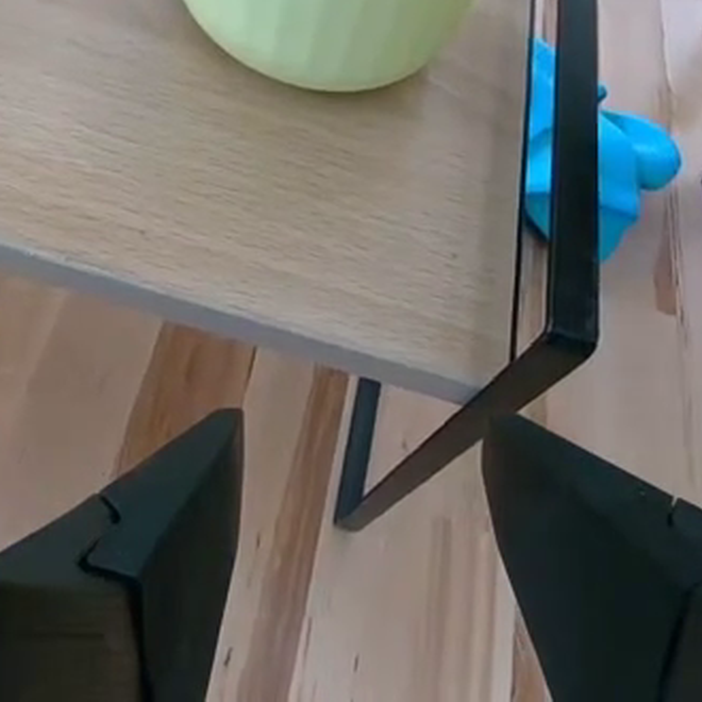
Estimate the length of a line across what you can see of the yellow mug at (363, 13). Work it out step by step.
Real size ≈ 7.1 cm
Edge pixels: (192, 13), (464, 13)
Size in pixels = 464 - 192 = 272 px
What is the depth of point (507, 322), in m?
0.172
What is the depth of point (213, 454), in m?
0.086
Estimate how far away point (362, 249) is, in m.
0.172
